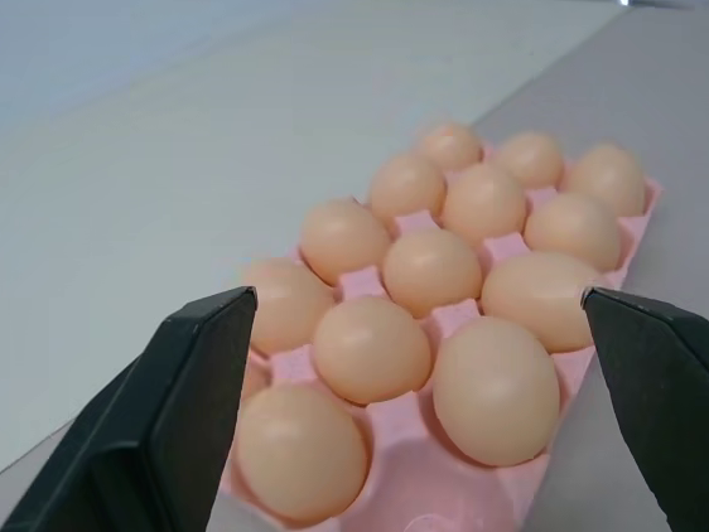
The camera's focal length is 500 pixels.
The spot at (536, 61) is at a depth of 17.9 inches.
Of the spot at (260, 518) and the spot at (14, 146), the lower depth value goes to the spot at (260, 518).
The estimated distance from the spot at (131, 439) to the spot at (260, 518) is 5.2 inches.
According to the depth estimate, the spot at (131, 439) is 2.4 inches from the camera.
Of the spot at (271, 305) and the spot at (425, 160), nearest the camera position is the spot at (271, 305).
